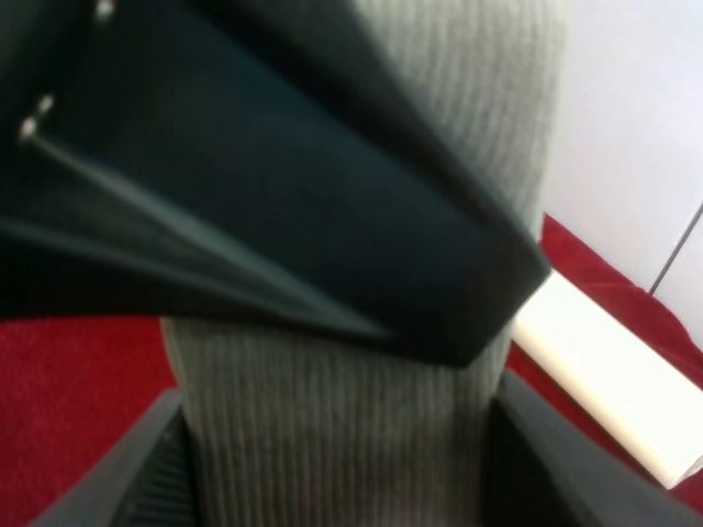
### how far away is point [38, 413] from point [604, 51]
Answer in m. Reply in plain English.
The distance from point [604, 51] to point [38, 413] is 0.428m.

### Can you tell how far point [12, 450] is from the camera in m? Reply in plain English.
From the lens, point [12, 450] is about 0.349m away.

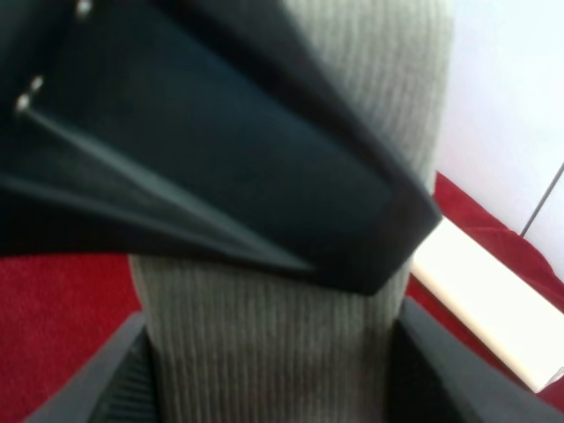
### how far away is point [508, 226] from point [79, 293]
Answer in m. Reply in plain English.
The distance from point [79, 293] to point [508, 226] is 0.369m.

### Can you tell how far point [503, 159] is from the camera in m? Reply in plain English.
From the lens, point [503, 159] is about 0.490m away.

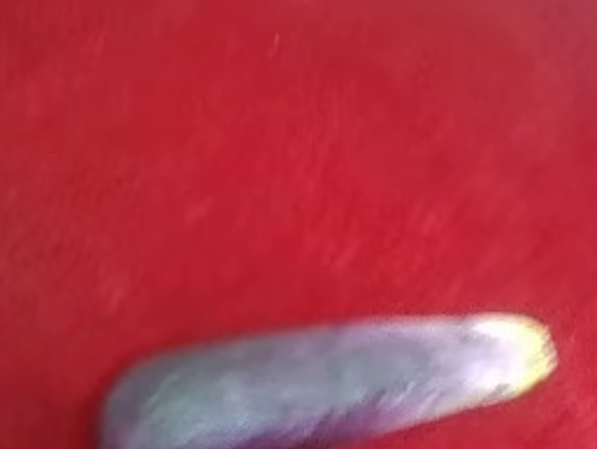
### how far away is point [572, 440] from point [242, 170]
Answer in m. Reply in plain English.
The distance from point [242, 170] to point [572, 440] is 0.175m.

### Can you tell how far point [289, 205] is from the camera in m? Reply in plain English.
From the lens, point [289, 205] is about 0.594m away.

